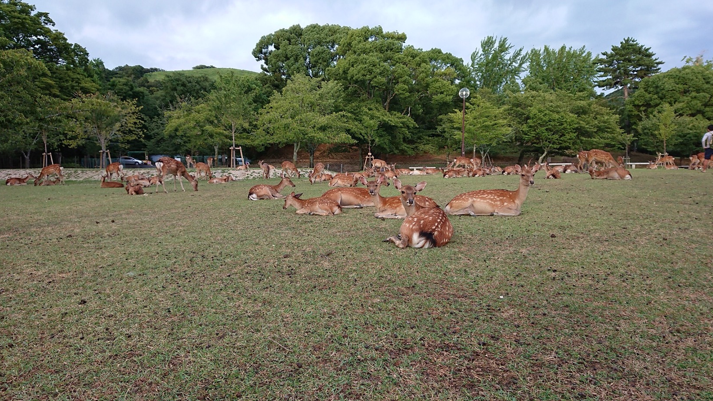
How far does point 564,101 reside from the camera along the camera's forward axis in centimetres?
3338

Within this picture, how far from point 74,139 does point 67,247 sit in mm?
31663

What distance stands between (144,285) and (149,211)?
5.17 metres

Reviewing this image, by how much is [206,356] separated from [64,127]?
75.6ft

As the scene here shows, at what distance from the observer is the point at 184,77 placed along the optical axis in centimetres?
4430

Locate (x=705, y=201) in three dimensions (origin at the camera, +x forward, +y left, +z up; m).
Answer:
(7.12, -6.46, -0.02)

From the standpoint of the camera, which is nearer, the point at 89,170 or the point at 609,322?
the point at 609,322

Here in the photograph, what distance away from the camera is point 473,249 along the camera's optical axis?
14.0 ft

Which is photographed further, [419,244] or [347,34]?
[347,34]

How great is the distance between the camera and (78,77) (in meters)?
31.5

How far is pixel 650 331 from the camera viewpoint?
2.31 meters

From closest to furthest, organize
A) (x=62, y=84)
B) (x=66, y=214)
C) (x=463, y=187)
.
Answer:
(x=66, y=214)
(x=463, y=187)
(x=62, y=84)

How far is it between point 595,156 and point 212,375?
16722 mm

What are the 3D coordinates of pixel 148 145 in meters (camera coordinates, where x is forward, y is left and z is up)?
(40.17, 21.99, 5.80)

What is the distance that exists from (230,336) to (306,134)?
23.0 meters

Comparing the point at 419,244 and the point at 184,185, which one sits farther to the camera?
the point at 184,185

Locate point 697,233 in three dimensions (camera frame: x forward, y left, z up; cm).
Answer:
(471, -417, -40)

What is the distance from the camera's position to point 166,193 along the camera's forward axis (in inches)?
453

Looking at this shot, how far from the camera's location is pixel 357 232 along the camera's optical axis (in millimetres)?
5367

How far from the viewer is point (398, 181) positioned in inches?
245

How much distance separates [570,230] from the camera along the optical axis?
5121 mm

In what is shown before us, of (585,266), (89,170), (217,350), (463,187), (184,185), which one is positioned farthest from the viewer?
(89,170)

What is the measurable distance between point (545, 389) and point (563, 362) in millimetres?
292
